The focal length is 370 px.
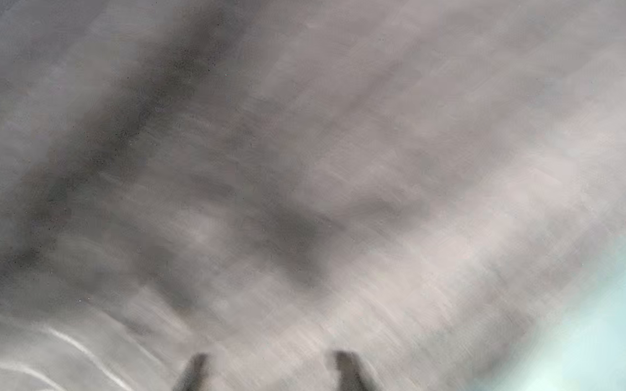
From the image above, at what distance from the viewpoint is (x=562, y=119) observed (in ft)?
0.378

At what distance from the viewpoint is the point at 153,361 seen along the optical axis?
13.1cm

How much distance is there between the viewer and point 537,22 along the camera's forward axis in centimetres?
9.9

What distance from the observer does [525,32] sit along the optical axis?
0.325 feet

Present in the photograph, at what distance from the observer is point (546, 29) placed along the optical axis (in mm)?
100

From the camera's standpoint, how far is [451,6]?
0.302 ft

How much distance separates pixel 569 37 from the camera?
4.06 inches
